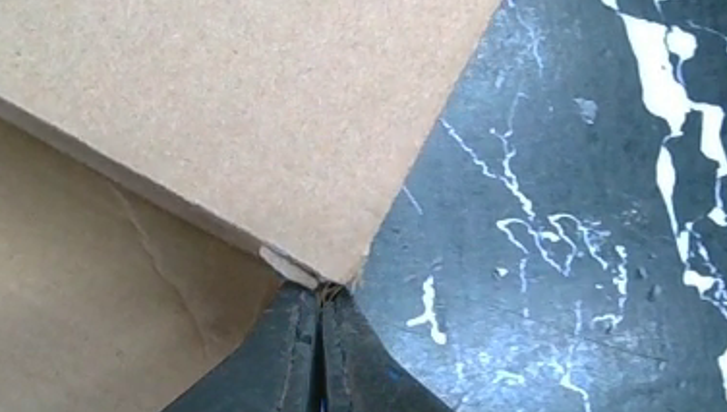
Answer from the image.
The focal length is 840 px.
1. Okay, how far behind point (316, 200) does point (559, 99) sit (m)?
About 0.077 m
2. Could you estimate how far point (240, 178) is from the camera (m)?
About 0.128 m
3. How far is point (559, 99) to point (163, 130) (m)?
About 0.113 m
4. Which is at less depth: point (611, 153) or point (18, 31)?
Point (18, 31)
